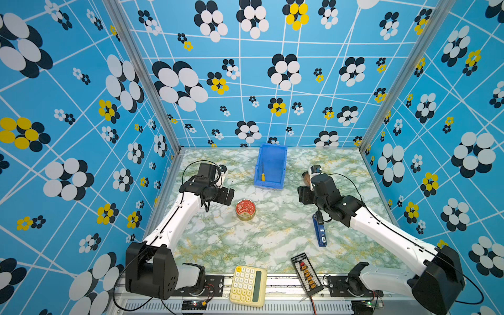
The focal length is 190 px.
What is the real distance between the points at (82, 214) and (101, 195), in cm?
8.2
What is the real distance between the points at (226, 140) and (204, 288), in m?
0.796
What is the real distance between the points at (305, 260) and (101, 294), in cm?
76.6
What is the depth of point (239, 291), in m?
0.721
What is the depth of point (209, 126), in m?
1.148
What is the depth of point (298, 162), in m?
1.160
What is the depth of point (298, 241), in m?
0.866
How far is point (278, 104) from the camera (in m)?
1.039
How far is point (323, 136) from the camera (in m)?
1.198
